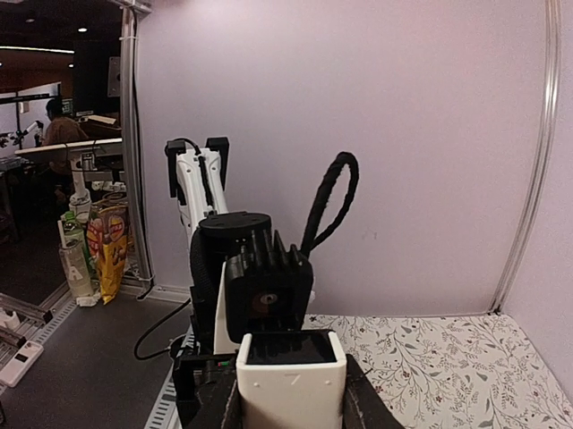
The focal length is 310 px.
In the real scene, the spot at (497, 326) and the spot at (357, 209) are separated by 517 millimeters, point to point.
The distance between the lens and the spot at (123, 287) is 763 millimeters.
The spot at (274, 153) is at a depth of 654 millimeters.
From where the picture was taken, the spot at (497, 326) is about 655 millimeters away.
Relative to the camera, the spot at (485, 127) sits at a depth of 600 millimeters.
From where the picture was taken, the spot at (375, 189) is about 672 millimeters away.
The spot at (426, 221) lies at roughly 691 millimeters from the camera.
